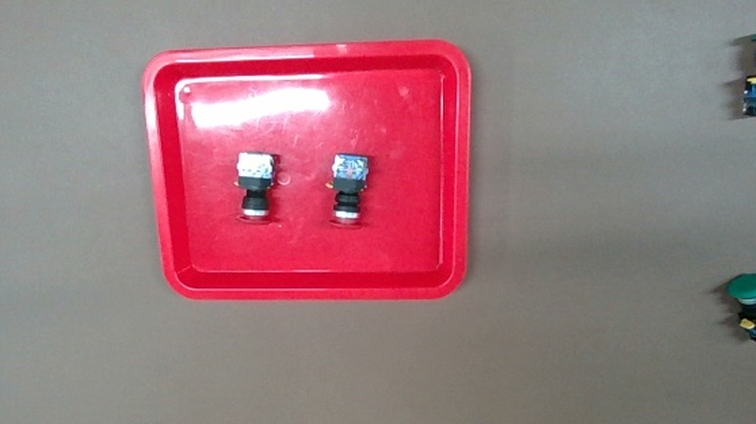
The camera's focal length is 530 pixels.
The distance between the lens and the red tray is 55.2 cm.
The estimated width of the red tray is 33.3 cm.
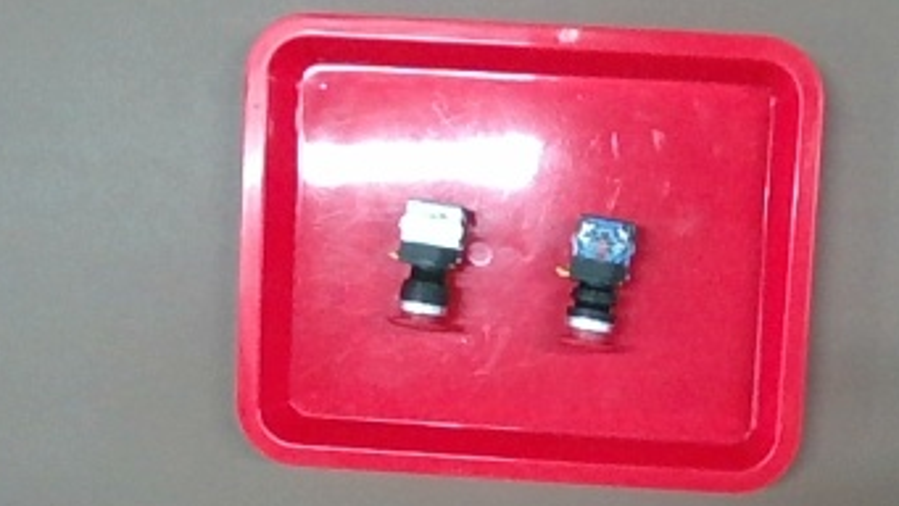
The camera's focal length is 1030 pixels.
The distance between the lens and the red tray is 61.6 cm.
